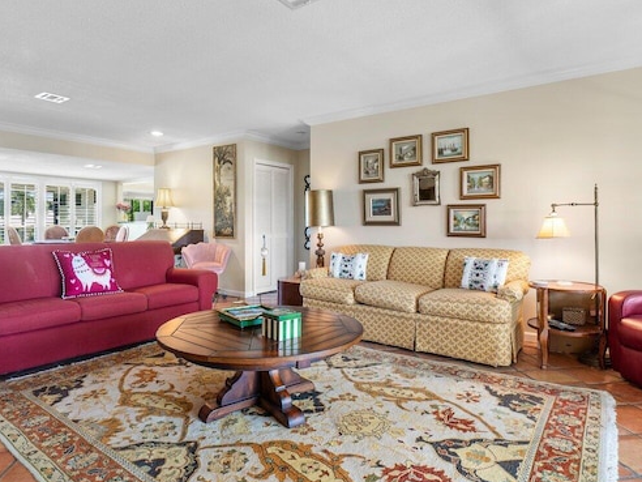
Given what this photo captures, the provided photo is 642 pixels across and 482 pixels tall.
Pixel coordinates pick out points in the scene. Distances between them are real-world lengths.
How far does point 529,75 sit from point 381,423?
338 cm

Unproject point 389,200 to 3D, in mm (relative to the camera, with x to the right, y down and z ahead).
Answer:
(800, -477, 4848)

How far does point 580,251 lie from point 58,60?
483 centimetres

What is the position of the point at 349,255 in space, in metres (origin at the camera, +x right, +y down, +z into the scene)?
(0.31, 0.16, 4.58)

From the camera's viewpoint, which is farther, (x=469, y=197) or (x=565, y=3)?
(x=469, y=197)

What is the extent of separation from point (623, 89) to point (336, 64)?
245cm

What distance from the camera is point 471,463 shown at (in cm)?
193

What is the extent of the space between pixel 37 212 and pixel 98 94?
6.13 m

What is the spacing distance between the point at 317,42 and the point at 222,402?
2.61 m

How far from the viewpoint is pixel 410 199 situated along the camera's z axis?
15.4ft

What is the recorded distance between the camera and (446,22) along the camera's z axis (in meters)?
2.85

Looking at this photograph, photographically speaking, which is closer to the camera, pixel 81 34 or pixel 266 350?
pixel 266 350

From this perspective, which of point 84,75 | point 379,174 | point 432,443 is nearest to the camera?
point 432,443

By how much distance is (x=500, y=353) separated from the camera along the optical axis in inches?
126

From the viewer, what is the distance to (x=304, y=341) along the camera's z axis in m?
2.30

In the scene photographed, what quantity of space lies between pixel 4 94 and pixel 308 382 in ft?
14.4

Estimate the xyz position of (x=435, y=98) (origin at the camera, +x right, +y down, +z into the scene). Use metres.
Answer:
(1.22, -1.53, 4.44)

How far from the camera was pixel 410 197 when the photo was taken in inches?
185

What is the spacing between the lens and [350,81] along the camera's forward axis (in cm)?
402

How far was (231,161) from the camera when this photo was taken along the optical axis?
248 inches

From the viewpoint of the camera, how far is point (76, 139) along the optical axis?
633 centimetres

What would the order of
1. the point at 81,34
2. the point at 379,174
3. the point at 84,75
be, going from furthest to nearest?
the point at 379,174 > the point at 84,75 > the point at 81,34

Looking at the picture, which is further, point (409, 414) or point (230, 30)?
point (230, 30)
